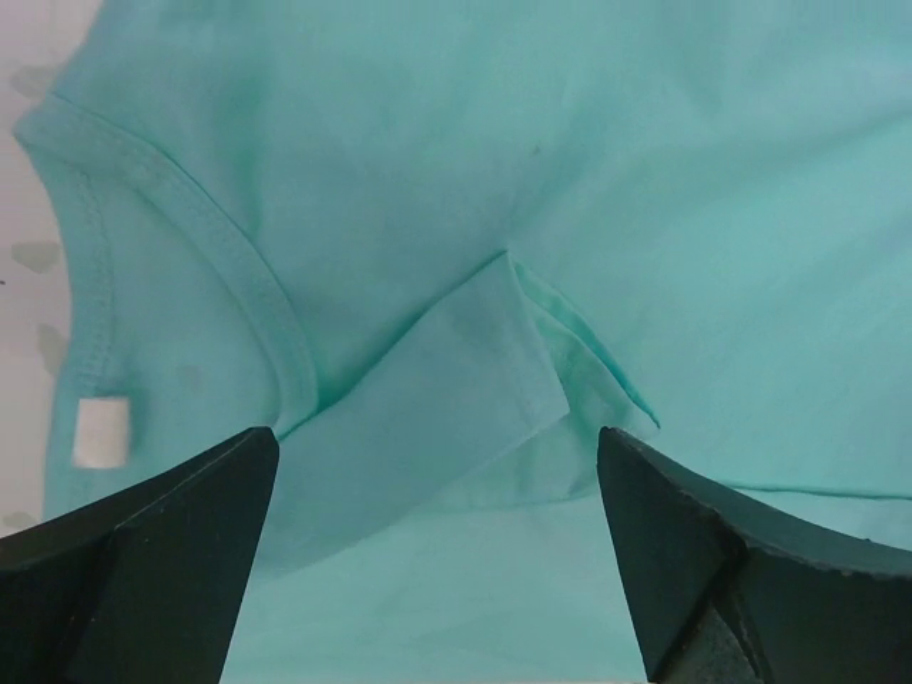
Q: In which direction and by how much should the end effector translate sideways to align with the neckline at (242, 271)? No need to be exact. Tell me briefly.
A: Maybe 0.07 meters left.
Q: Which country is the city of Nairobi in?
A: Nairobi is in Kenya.
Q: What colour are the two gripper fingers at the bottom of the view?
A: The gripper fingers are black.
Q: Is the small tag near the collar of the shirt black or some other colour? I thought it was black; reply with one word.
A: White
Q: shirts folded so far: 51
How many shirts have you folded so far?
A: I have folded 51 shirts so far.
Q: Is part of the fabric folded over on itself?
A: Yes, a sleeve-like part of the fabric is folded over the rest.
